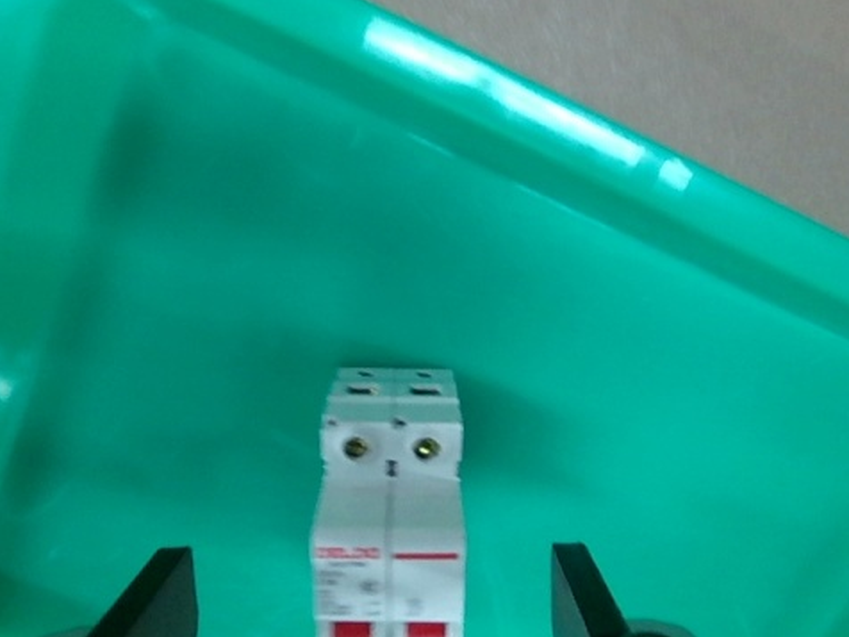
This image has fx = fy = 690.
gripper lateral delta to the breaker: Right: 0.4 centimetres
Tool tip up/down in camera frame to the breaker: Up
